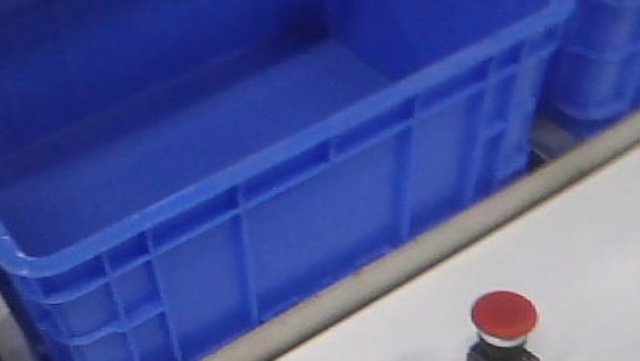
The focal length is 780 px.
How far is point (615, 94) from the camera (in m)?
0.642
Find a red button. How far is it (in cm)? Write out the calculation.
Position in the image: (501, 314)
Edges: (472, 315), (537, 315)
Apparent size = 537 - 472 = 65 px
Actual size ≈ 3.8 cm
Depth = focal length × actual size / apparent size = 780 × 3.8 / 65 = 45.6 cm
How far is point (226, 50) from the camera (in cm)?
77.4
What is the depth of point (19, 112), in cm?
69.2
